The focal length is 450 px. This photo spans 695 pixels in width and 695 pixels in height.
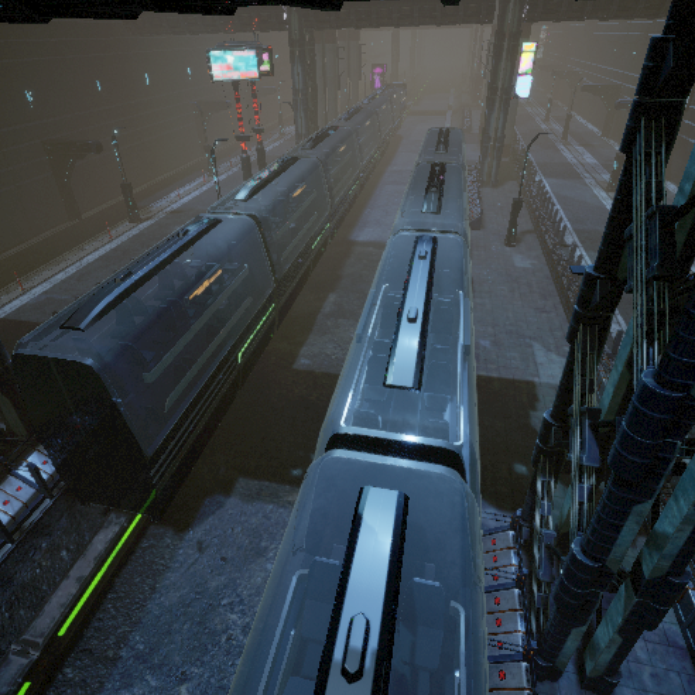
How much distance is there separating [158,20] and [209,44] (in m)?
13.3

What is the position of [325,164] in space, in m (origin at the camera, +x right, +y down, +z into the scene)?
(-1.17, -9.65, 22.95)

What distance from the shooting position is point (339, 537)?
24.9 feet

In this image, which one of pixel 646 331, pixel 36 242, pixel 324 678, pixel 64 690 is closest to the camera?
pixel 324 678

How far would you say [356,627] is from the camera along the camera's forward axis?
13.9ft

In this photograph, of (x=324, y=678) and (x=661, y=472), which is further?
(x=661, y=472)

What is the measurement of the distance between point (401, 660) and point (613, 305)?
221 inches

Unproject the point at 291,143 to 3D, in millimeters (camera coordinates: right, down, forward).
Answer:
(-6000, -21873, 46421)

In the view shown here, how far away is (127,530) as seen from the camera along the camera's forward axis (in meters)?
11.9

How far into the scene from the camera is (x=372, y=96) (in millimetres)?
37165

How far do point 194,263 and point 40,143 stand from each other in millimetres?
19264

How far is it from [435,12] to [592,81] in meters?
36.7

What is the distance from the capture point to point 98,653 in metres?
9.94

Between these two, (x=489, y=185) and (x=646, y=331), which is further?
(x=489, y=185)

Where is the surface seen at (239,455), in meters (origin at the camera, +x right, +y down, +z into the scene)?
(-3.33, 3.25, 14.10)

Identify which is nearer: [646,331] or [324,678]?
[324,678]

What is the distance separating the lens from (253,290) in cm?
1625

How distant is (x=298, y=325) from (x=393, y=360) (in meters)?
12.7

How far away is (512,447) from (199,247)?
11.3 meters

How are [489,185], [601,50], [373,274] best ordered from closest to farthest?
[373,274] < [489,185] < [601,50]

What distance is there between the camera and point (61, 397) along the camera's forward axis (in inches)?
363

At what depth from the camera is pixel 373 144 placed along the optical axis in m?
35.7

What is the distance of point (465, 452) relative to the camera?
387 inches
